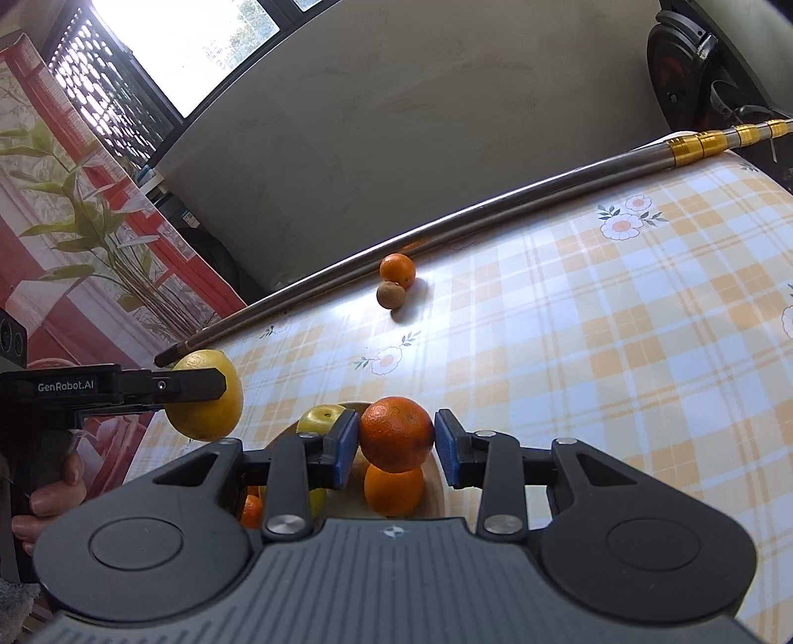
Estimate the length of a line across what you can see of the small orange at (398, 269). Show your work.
Actual size: about 3.7 cm
Opposite edges: (381, 262), (415, 276)
Apparent size = sqrt((415 - 381)^2 + (276 - 262)^2) = 37 px
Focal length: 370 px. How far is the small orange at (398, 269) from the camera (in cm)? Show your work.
Depth = focal length * actual size / apparent size = 370 * 3.7 / 37 = 37.0 cm
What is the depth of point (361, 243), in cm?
160.4
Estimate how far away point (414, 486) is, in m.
0.187
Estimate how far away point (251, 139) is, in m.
1.291
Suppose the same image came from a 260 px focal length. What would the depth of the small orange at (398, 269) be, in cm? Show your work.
Depth = focal length * actual size / apparent size = 260 * 3.7 / 37 = 26.0 cm
